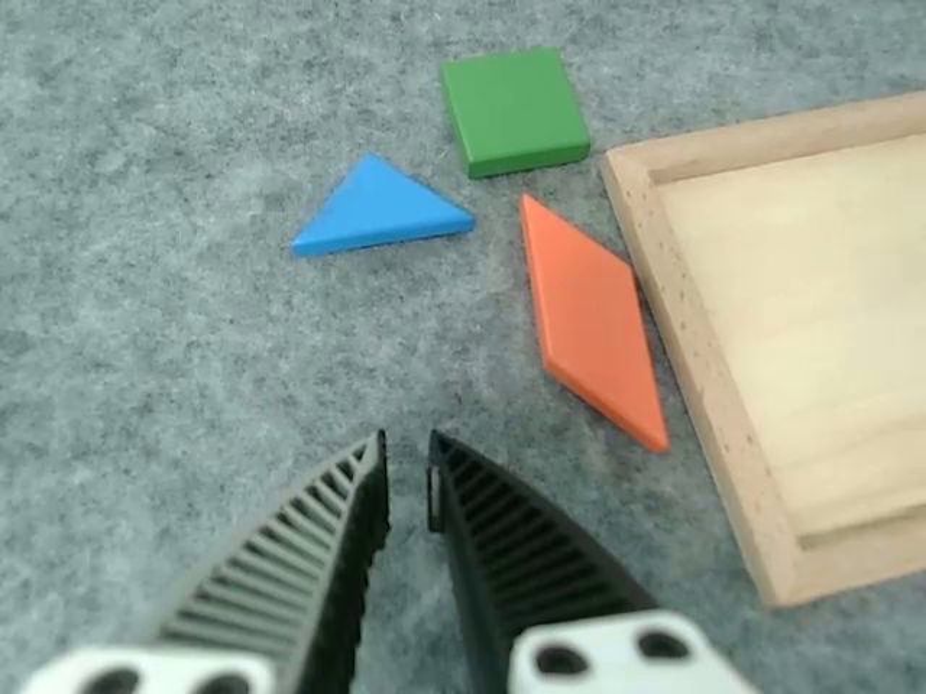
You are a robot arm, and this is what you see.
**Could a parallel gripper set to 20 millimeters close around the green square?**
No

